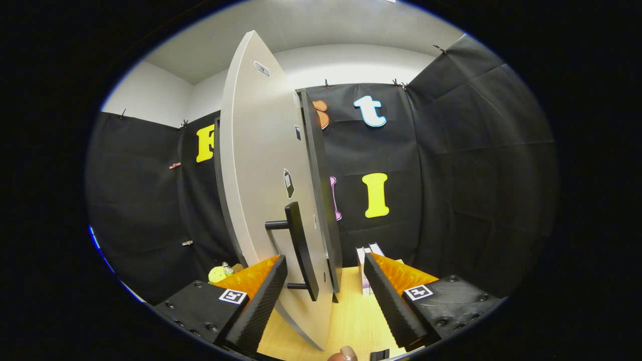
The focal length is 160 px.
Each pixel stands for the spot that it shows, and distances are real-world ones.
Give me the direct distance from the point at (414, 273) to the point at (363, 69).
About 57.2 inches apart.
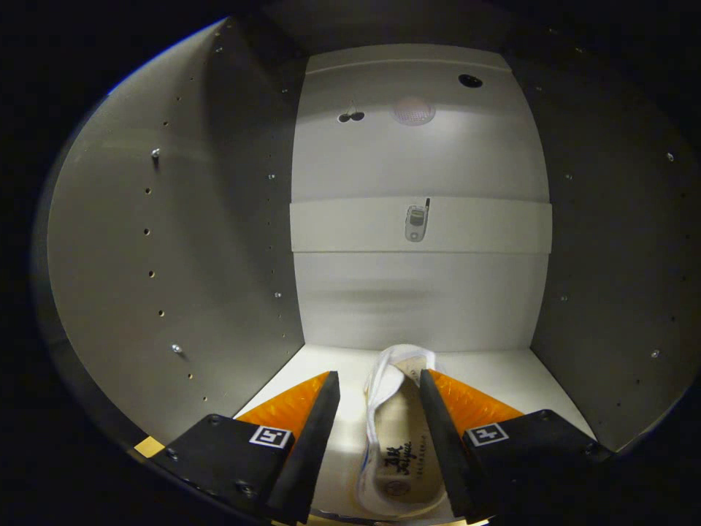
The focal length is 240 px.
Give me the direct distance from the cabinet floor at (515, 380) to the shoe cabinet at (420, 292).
About 7.0 inches apart.
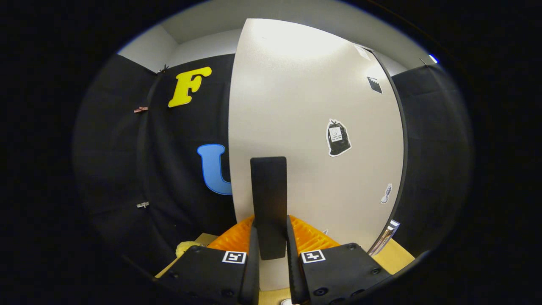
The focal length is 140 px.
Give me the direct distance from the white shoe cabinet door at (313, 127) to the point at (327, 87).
About 3.2 inches apart.
